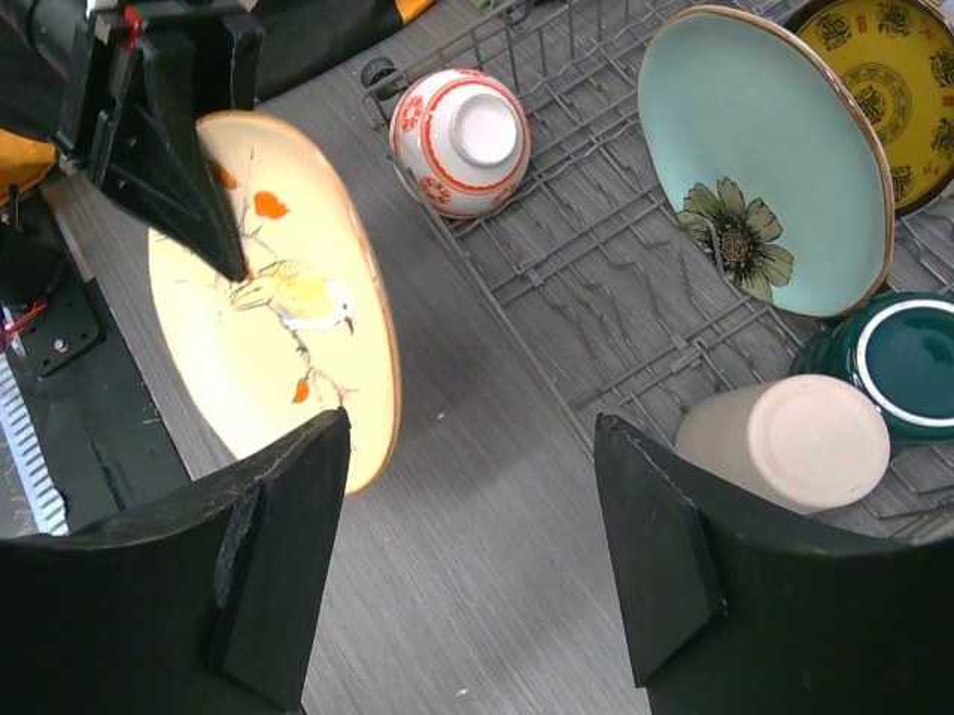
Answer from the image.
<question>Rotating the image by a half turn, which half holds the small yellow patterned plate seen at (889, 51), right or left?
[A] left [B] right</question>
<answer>[A] left</answer>
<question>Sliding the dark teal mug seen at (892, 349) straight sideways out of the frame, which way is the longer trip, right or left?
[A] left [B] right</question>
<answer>[A] left</answer>
